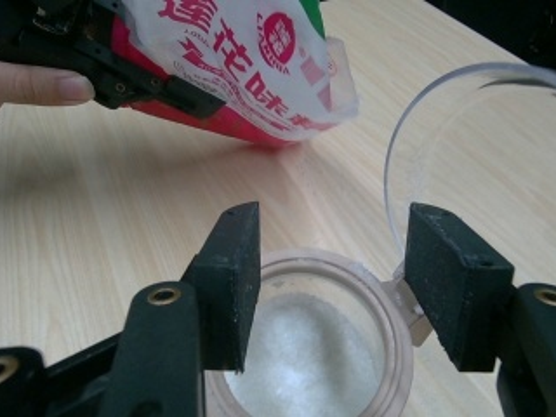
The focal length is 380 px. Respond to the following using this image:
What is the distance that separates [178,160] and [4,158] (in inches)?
5.59

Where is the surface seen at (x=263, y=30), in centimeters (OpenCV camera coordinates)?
(-0.8, -9.5, 20.2)

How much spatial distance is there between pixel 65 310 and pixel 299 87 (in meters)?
0.200

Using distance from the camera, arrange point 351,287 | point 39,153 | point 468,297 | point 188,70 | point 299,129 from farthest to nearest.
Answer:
point 39,153 > point 299,129 > point 188,70 > point 351,287 > point 468,297

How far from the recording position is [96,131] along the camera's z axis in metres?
0.348

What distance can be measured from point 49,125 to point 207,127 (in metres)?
0.169

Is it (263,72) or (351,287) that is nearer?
(351,287)

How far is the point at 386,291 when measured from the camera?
0.151m

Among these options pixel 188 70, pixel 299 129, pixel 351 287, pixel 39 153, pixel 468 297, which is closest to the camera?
pixel 468 297

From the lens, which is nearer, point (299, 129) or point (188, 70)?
point (188, 70)

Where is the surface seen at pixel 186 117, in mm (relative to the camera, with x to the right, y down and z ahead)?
(-63, -63, 267)

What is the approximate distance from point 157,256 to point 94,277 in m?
0.041

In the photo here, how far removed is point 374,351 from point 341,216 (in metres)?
0.150

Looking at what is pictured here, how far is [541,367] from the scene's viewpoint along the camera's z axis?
0.055m

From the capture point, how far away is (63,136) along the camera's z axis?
1.125 ft

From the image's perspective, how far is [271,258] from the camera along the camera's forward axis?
0.158m

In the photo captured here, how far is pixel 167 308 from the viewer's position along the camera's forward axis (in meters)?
0.066

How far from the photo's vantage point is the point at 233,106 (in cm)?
25.3

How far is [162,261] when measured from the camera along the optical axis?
10.40 inches

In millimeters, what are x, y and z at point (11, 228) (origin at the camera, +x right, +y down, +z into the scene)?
(-191, 14, 281)

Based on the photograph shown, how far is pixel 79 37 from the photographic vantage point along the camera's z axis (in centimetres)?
20.8

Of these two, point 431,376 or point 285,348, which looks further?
point 431,376

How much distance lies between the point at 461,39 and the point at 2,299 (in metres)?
0.537
